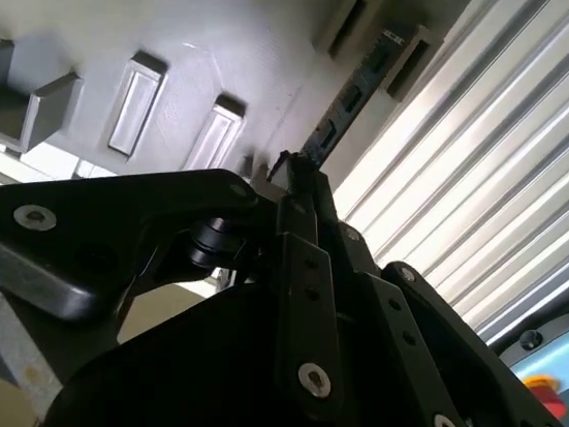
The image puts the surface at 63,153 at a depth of twenty-five centimetres.
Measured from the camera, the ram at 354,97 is fifteen centimetres away.
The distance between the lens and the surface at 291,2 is twenty centimetres.
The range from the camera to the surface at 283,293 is eight centimetres.
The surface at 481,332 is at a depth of thirty-four centimetres.
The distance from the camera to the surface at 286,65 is twenty-one centimetres.
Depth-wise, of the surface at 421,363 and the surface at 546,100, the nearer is the surface at 421,363.
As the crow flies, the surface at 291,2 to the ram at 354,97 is eight centimetres.
